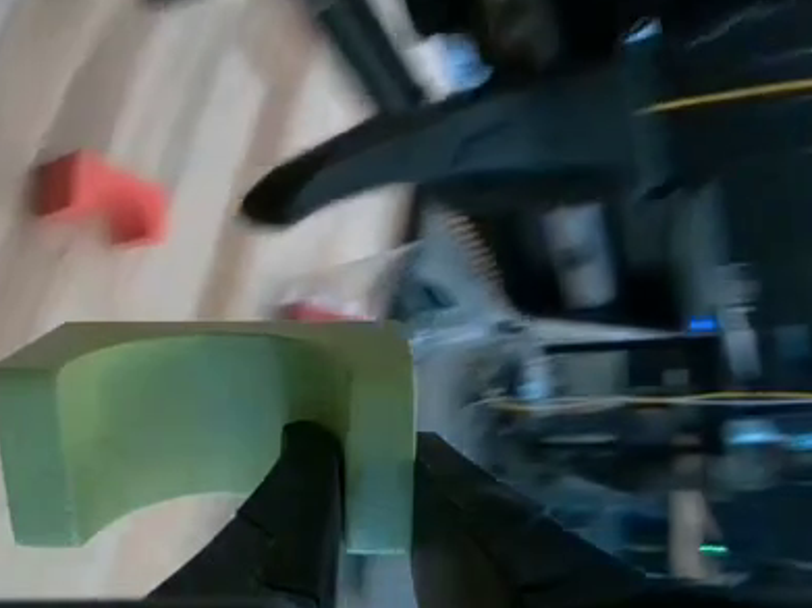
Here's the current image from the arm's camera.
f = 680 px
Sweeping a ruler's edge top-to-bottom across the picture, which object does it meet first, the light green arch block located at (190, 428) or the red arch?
the red arch

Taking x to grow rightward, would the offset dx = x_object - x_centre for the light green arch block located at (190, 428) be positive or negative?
negative

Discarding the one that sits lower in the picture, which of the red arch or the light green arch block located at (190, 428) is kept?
the red arch

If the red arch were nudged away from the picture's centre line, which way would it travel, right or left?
left

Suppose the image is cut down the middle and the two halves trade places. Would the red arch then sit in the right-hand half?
yes

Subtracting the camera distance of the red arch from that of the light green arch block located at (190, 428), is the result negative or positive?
negative

